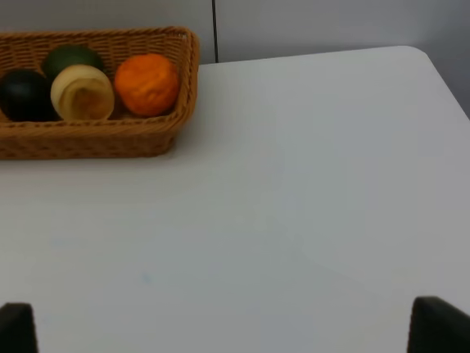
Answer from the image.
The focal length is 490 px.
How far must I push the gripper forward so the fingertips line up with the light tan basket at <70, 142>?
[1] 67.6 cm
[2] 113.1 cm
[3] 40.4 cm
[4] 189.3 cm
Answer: [3]
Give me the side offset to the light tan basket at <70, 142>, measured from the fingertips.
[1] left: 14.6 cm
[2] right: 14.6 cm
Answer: [1]
